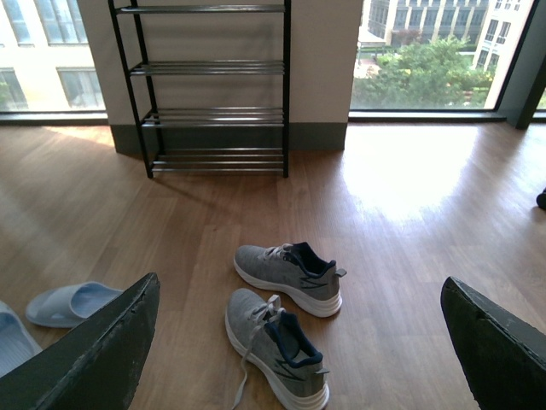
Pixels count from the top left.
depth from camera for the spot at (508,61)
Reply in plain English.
Close to 157.5 cm.
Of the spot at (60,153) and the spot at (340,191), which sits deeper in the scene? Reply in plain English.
It's the spot at (60,153).
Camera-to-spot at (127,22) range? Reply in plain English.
It's roughly 107.3 cm from the lens.
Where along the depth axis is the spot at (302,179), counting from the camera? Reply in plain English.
119.7 cm, roughly.
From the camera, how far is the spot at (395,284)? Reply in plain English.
That's 77.3 cm.
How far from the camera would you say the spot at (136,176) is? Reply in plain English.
The spot at (136,176) sits about 121.7 cm away.
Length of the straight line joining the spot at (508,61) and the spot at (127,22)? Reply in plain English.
roughly 164.5 cm
